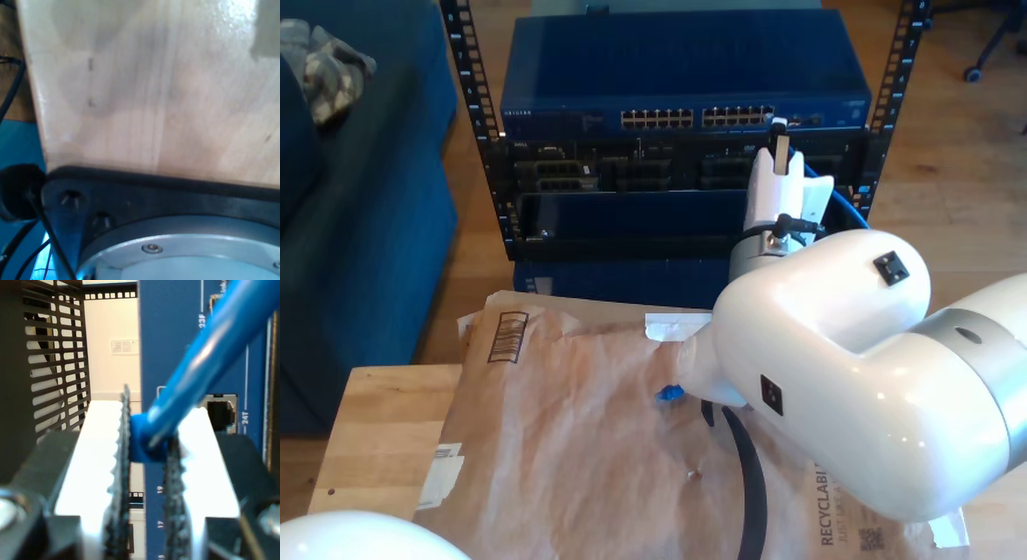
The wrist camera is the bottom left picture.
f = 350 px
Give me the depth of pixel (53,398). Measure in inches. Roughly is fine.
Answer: around 17 inches
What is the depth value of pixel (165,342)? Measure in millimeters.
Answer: around 125 millimeters
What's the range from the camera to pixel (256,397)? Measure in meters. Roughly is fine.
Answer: around 0.12 meters
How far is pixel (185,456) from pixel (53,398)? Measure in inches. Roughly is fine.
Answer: around 14 inches
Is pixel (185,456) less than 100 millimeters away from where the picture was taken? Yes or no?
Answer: yes
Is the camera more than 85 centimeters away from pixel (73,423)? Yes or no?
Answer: no
